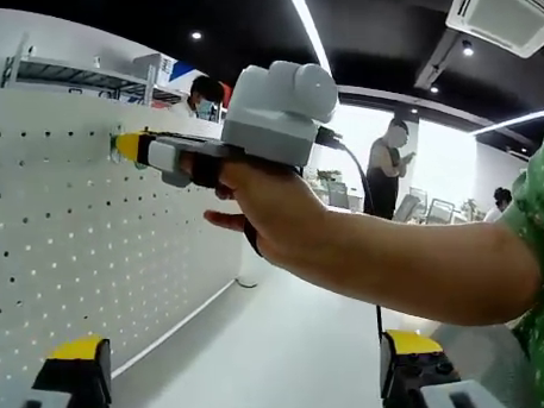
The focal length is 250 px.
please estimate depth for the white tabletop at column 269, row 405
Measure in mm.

270

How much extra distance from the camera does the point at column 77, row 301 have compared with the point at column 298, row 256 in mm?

31

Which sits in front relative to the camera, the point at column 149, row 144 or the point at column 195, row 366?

point at column 149, row 144

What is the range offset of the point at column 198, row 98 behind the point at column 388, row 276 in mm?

1508

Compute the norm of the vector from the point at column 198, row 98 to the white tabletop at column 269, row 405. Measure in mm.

1822

